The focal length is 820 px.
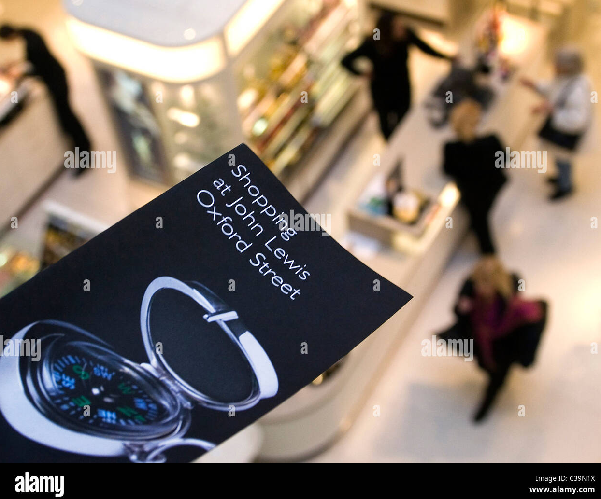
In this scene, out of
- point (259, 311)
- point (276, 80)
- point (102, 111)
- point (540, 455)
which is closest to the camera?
point (259, 311)

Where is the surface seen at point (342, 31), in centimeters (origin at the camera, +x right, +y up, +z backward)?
(34, 177, -665)

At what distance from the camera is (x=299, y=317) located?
213 centimetres

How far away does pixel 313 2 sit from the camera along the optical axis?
6.49 meters

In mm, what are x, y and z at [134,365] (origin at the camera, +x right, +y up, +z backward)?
(-427, -298, -2105)

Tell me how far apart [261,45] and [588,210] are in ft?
9.26

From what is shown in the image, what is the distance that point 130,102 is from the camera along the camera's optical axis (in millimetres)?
5935

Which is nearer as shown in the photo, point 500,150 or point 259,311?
point 259,311

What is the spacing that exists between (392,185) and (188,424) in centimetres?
365

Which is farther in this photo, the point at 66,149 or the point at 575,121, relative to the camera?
the point at 66,149

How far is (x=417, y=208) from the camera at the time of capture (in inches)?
222

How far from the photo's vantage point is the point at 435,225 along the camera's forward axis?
5842mm

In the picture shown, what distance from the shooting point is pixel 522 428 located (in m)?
5.39

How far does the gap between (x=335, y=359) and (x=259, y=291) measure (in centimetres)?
26

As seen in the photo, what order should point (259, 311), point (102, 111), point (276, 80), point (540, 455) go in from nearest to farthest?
point (259, 311) → point (540, 455) → point (276, 80) → point (102, 111)

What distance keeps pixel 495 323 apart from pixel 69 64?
513cm

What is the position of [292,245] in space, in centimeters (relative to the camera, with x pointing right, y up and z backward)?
(-2, 1, -214)

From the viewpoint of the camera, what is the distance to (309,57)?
6438mm

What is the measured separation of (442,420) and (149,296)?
379 centimetres

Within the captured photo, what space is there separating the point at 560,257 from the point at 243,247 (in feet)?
14.8

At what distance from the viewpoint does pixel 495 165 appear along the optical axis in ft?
18.5

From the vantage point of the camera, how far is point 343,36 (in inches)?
265
